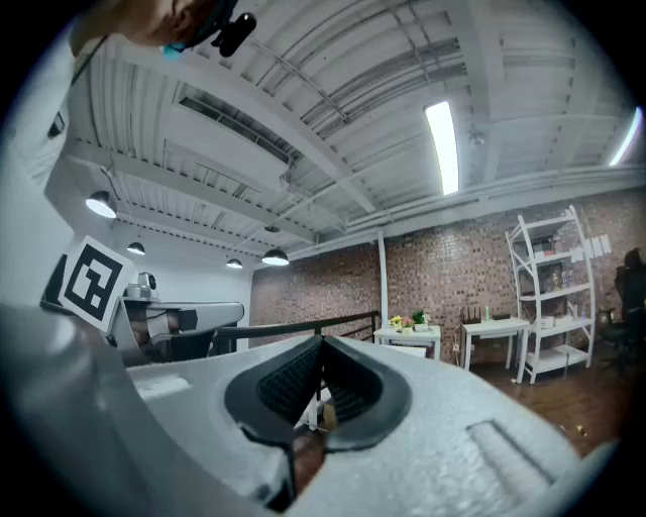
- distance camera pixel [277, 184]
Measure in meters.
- 1.886 meters
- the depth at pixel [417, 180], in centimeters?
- 208.4 centimeters
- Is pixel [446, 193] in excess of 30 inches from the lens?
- yep
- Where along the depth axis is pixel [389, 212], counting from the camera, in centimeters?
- 234.9 centimeters
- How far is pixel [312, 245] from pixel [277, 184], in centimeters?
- 232.0 centimeters
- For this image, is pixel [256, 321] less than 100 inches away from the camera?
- nope
